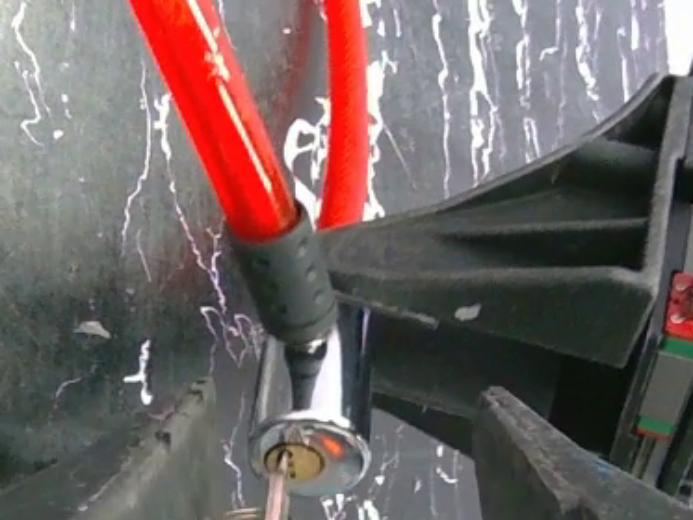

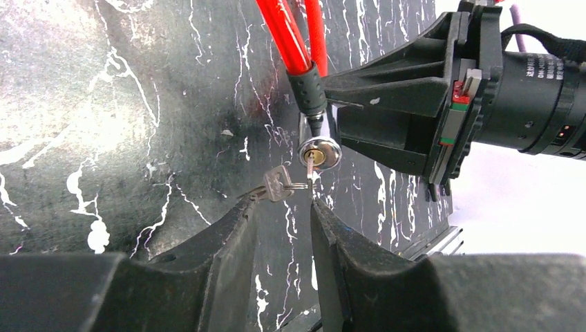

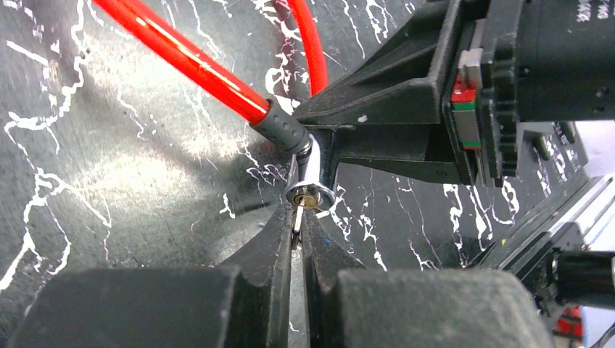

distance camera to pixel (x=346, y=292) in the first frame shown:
6.5 in
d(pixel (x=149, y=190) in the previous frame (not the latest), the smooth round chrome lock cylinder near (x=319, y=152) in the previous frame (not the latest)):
3.6 in
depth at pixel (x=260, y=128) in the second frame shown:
8.5 in
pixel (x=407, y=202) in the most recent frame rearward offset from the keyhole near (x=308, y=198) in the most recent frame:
4.9 in
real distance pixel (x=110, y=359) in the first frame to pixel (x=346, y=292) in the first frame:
2.5 in
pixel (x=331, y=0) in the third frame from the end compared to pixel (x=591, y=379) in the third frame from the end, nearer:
Pixel (x=591, y=379) in the third frame from the end
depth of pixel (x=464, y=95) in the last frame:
4.4 in
